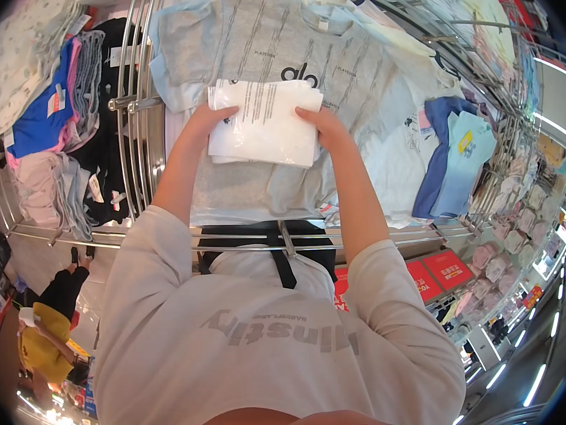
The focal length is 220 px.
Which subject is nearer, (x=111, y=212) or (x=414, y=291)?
(x=414, y=291)

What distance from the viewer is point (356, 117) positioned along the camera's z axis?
0.50 metres

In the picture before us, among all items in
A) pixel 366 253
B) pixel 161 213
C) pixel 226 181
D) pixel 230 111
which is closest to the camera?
pixel 161 213

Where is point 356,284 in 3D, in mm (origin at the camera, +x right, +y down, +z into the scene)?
(126, 123, 341)

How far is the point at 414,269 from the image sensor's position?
1885 mm

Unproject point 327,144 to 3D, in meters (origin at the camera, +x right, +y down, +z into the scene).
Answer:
(0.096, -0.145, 0.446)

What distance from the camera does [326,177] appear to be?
1.921 ft

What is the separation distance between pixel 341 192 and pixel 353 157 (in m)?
0.07

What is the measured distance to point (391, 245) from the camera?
354 mm

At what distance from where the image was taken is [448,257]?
2115 mm

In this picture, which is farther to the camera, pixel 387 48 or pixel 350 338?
pixel 387 48

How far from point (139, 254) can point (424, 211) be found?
928 millimetres

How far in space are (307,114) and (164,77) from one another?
0.33m

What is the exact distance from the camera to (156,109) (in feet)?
1.39

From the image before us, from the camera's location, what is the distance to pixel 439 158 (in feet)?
2.10

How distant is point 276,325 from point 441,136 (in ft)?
2.51

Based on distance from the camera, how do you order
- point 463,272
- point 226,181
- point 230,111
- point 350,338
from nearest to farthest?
point 350,338, point 230,111, point 226,181, point 463,272

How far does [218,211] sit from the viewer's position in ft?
2.00

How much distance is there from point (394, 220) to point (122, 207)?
90.5cm

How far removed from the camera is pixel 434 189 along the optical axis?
2.329 feet

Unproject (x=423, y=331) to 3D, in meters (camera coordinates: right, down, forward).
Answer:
(0.179, 0.150, 0.201)

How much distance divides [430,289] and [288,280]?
1983 mm

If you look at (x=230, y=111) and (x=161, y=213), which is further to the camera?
(x=230, y=111)
